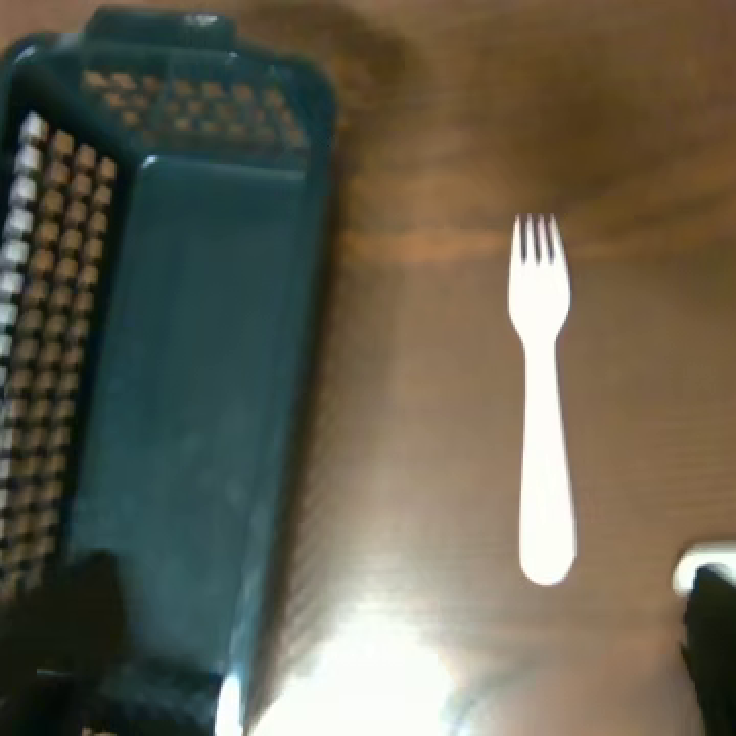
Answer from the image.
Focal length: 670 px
Suppose the lens faces south horizontally: is the white handle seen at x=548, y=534 more to the east or west of the image centre? Answer: west
If someone wants the gripper to touch the white handle, which way, left or right, should they move it in the camera's view? Answer: right
